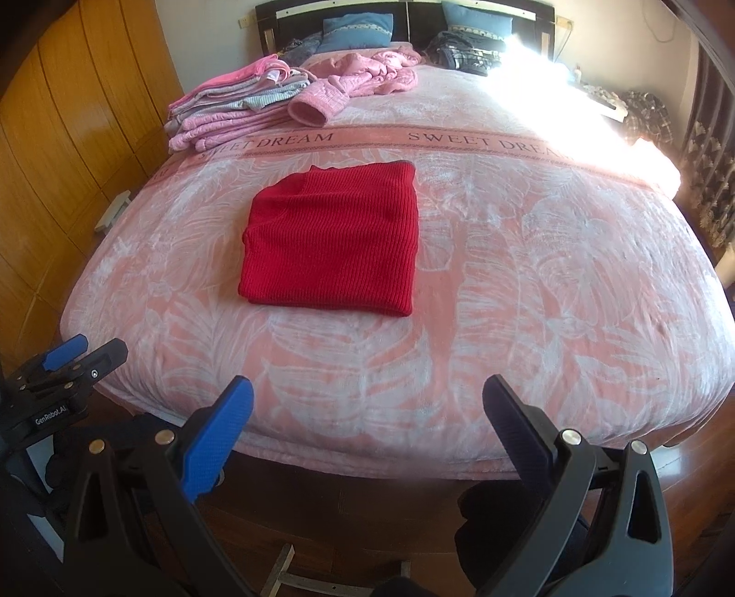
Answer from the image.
Relative to the camera, the point at x=399, y=442 sits at a depth of 25 centimetres.
From the lens, the point at x=511, y=418 is about 8 centimetres away.
Given the point at x=315, y=397 and the point at x=184, y=328, the farther one from the lens is the point at x=184, y=328.
From the viewpoint of this photo, the point at x=483, y=347 is 28 centimetres away.
Seen from the camera, the point at x=282, y=520 lies at a depth of 55 centimetres.
In camera coordinates, the point at x=176, y=182 has a depth of 58 centimetres.
